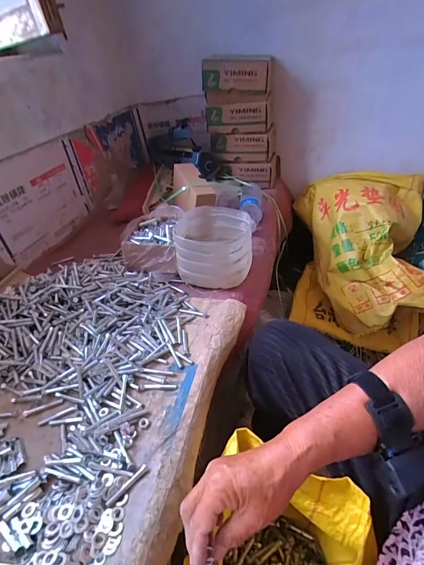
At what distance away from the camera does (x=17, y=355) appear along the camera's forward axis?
0.568m

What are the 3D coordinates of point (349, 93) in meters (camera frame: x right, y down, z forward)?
(0.388, -0.536, 0.919)

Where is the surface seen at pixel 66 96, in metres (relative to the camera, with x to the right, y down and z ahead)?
(-0.389, -0.498, 0.868)

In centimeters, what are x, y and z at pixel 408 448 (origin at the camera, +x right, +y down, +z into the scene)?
(19.1, 16.1, 31.5)

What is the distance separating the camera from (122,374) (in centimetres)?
51.4

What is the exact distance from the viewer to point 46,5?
604 mm

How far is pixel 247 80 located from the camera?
0.858m

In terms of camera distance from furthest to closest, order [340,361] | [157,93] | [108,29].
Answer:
[157,93] → [108,29] → [340,361]

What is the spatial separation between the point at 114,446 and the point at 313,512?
280 millimetres

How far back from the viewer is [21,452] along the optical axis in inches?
17.09

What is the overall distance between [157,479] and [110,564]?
0.088m

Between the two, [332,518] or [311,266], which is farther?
[311,266]

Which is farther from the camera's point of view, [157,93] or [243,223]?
[157,93]

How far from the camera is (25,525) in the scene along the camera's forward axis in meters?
0.363

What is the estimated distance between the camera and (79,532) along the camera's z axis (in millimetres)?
354

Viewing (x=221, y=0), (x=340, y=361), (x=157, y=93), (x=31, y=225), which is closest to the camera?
(x=340, y=361)

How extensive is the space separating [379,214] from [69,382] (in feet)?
2.774

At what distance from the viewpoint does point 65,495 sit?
15.32 inches

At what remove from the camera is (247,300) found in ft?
2.146

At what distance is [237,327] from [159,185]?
1.897 feet

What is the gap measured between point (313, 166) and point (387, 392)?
968 mm

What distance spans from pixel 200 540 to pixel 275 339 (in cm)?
28.3

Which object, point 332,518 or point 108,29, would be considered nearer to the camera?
point 332,518
